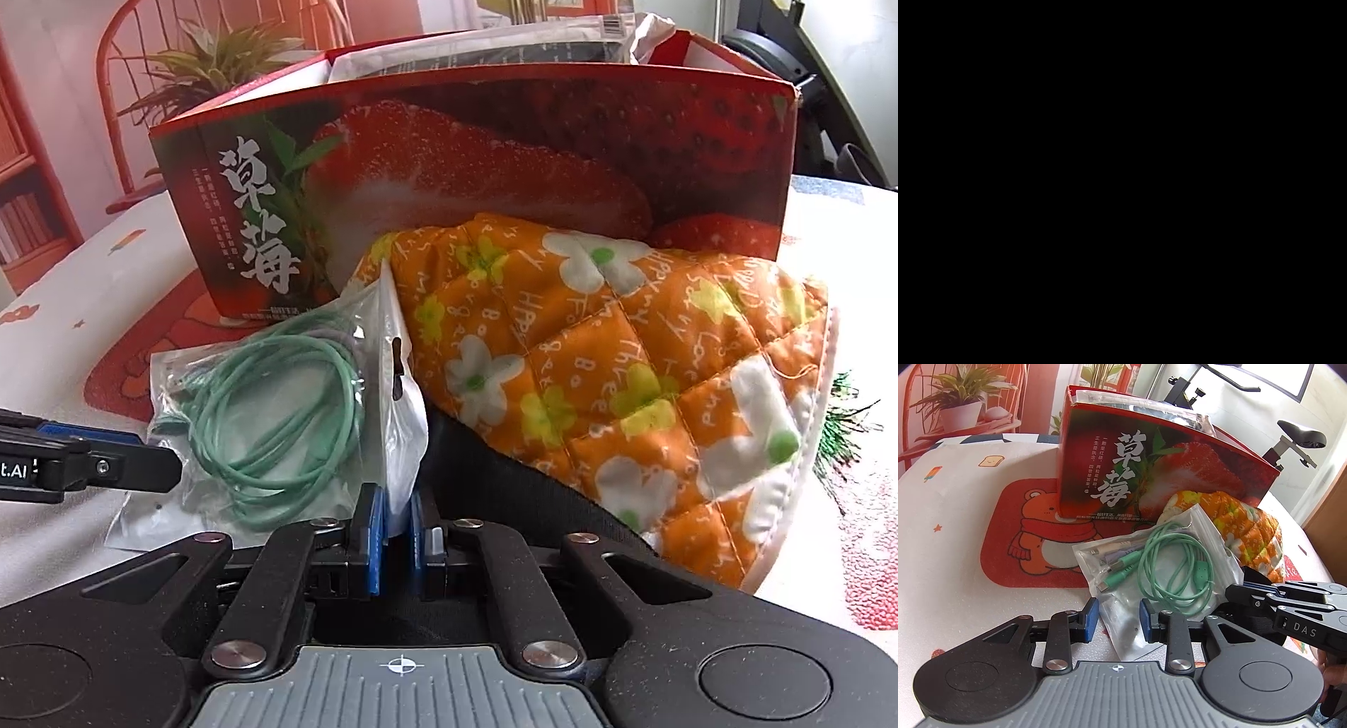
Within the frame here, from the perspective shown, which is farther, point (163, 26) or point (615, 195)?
point (163, 26)

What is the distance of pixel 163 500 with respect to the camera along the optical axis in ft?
0.66

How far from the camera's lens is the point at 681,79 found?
161 millimetres

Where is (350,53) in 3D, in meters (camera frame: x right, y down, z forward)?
(-0.075, -0.260, 0.379)

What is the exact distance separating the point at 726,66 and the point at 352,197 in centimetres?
21.9

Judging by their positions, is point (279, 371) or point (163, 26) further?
point (163, 26)

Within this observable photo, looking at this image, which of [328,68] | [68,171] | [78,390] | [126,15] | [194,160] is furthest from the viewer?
[68,171]

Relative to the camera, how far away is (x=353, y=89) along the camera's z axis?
0.20 m

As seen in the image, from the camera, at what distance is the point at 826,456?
177 millimetres

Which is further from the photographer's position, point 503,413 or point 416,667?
point 503,413

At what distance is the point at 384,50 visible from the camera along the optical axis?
0.36m

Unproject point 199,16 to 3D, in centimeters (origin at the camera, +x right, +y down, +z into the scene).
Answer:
(-36.1, -53.6, 60.8)

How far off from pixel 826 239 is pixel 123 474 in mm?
446

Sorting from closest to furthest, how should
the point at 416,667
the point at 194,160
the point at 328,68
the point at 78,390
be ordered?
1. the point at 416,667
2. the point at 194,160
3. the point at 78,390
4. the point at 328,68

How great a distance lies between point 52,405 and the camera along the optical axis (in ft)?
0.90

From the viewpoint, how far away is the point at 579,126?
0.18 meters

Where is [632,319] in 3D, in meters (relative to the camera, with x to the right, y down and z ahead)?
(0.060, -0.014, 0.166)

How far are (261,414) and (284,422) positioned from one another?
0.057 ft

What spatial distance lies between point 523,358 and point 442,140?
3.80 inches

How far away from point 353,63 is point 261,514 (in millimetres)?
360

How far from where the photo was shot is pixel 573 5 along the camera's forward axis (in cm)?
72.5

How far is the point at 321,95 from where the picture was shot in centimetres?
20.2

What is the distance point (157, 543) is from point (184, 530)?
0.02m
